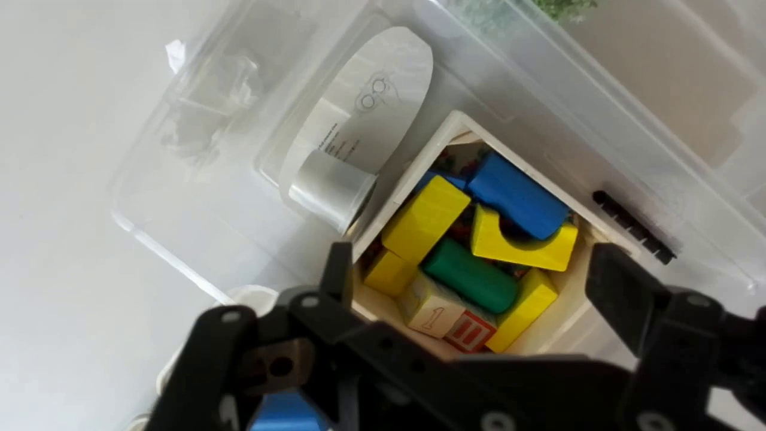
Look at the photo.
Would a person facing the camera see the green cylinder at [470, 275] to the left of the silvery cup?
yes
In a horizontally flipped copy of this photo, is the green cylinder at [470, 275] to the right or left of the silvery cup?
left
